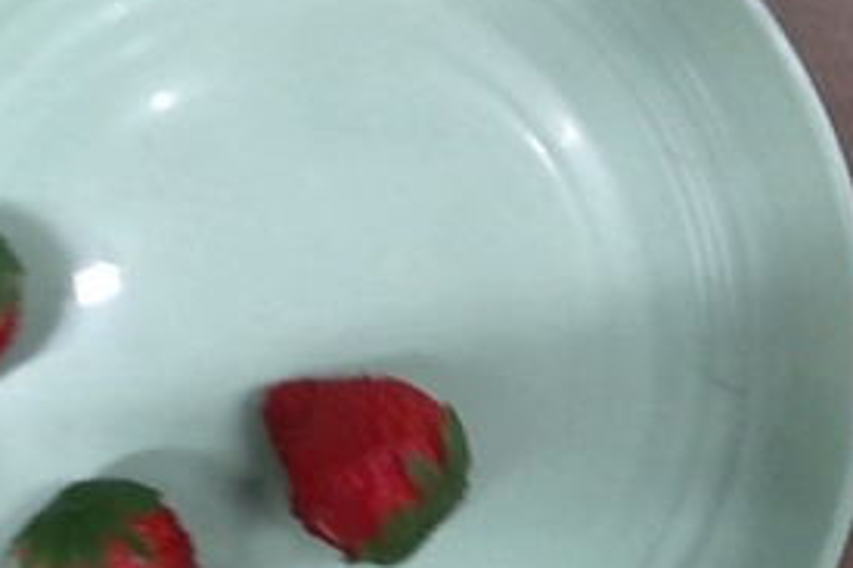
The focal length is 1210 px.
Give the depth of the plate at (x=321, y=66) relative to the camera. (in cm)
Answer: 22.1 cm
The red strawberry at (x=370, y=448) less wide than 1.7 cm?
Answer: No
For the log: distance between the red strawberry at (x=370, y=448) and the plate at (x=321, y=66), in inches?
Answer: 2.7 in
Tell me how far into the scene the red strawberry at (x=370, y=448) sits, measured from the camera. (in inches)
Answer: 7.7 in
